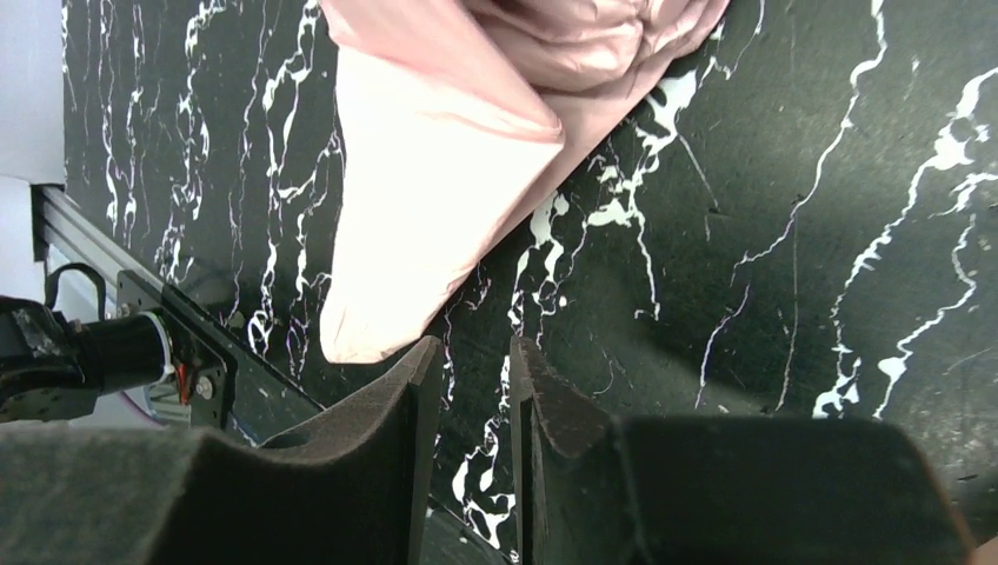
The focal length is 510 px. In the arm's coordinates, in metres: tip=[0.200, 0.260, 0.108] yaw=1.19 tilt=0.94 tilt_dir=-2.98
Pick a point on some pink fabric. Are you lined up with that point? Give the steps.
Pink fabric: pixel (490, 85)
Where the gripper would land, going straight down: (600, 308)
Gap right in the image: about -0.015 m
Gap up in the image: about 0.084 m
Image right, in the arm's axes = (cos(yaw), sin(yaw)) = (cos(1.19), sin(1.19)) = (0.372, 0.928)
Image up, in the arm's axes = (-sin(yaw), cos(yaw)) = (-0.928, 0.372)
Move = gap right * image right + gap up * image up = -0.015 * (0.372, 0.928) + 0.084 * (-0.928, 0.372) = (-0.084, 0.017) m
New position = tip + move = (0.200, 0.260) + (-0.084, 0.017) = (0.116, 0.277) m
Distance to move = sqrt((-0.084)^2 + 0.017^2) = 0.086 m
Lined up (within 0.02 m)? 0.086 >= 0.02, so no
